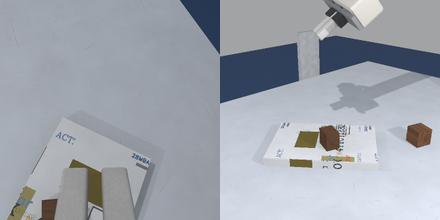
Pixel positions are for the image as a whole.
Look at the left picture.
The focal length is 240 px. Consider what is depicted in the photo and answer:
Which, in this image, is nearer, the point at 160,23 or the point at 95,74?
the point at 95,74

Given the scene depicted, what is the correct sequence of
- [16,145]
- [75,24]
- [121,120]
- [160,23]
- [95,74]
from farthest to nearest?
[160,23] > [75,24] > [95,74] > [121,120] > [16,145]

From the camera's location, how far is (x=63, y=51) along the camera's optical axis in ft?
1.186

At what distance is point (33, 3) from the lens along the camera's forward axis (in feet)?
1.273

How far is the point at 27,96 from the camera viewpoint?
1.053ft

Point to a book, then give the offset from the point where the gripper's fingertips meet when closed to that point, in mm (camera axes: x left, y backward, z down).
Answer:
(77,153), offset (34, -186, 25)

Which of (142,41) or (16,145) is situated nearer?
(16,145)

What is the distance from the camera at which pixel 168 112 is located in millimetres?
355

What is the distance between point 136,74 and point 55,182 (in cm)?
20.2

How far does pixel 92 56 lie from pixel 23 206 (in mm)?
232

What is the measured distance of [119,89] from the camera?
35.5 cm

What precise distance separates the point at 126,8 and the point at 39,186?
1.083 ft

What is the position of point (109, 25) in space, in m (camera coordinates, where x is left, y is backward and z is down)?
(0.001, -0.400, -0.142)

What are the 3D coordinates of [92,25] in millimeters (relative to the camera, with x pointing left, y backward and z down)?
(30, -393, -141)

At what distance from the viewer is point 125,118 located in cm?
33.7

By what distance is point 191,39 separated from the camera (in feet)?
1.389

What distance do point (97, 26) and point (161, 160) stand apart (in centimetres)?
23.9

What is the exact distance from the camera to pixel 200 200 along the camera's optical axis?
12.29 inches
